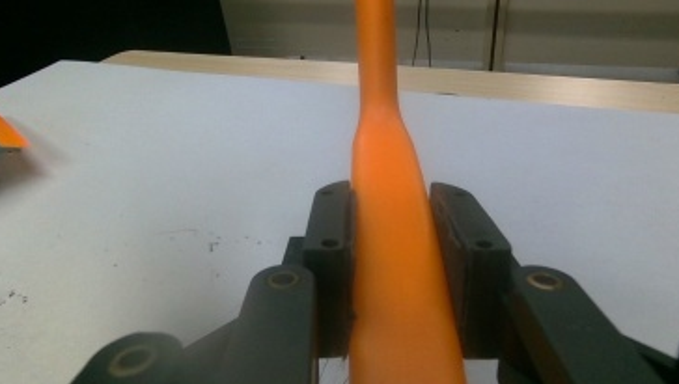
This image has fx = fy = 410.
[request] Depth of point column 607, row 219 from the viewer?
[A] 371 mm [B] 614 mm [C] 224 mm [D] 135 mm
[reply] C
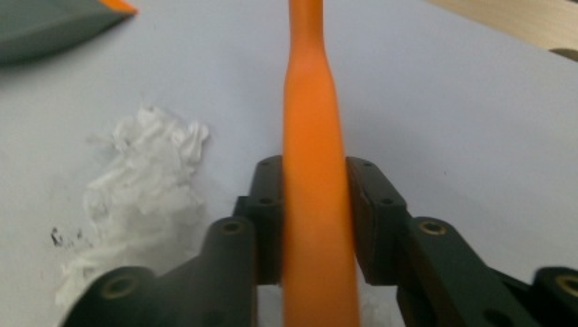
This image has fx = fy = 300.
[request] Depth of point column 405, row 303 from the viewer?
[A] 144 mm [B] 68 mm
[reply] B
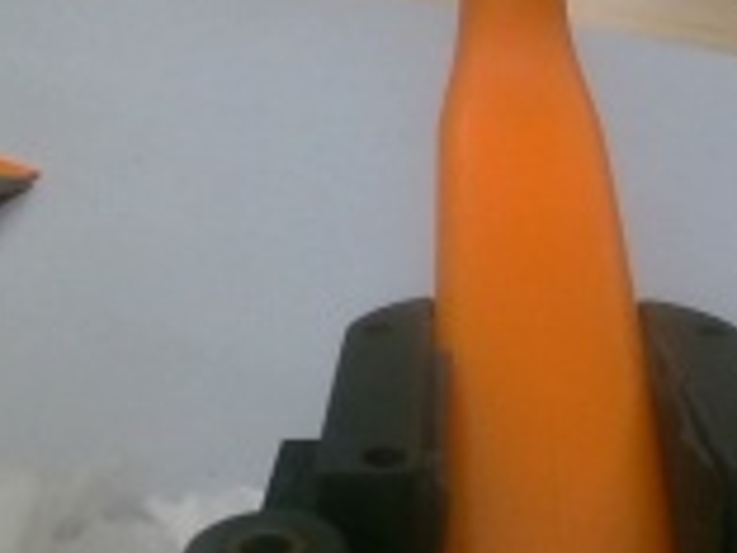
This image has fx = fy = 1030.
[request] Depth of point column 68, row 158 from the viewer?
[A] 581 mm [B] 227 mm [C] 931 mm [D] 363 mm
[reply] D
